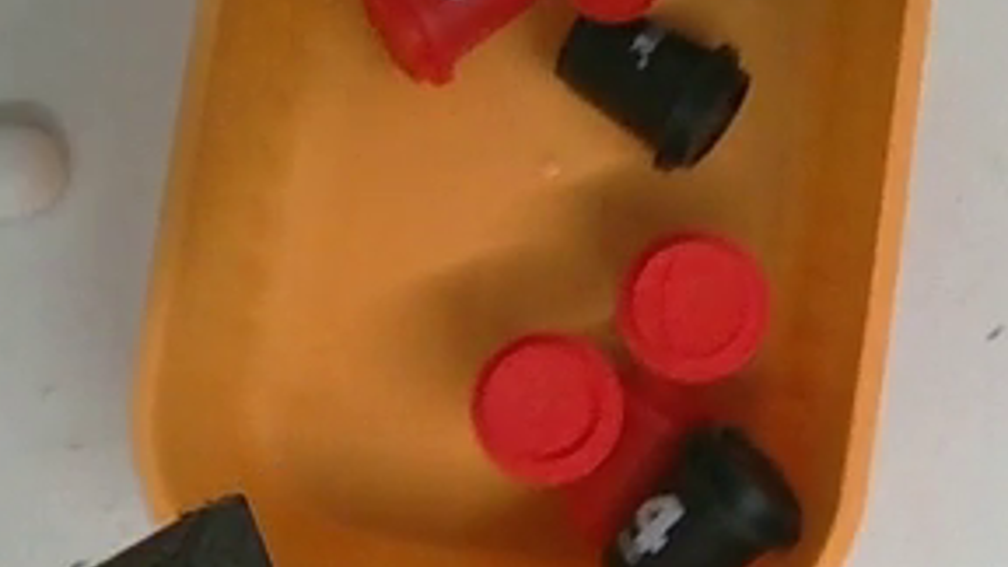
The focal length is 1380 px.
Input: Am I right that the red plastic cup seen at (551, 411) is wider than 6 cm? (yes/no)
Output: no
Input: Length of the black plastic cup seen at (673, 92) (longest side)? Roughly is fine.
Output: around 4 cm
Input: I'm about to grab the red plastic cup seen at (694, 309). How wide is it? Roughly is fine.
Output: around 4 cm
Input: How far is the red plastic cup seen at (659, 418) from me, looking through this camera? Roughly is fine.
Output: around 33 cm
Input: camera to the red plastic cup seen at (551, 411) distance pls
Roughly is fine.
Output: around 32 cm
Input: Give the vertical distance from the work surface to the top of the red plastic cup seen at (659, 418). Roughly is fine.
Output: around 4 cm
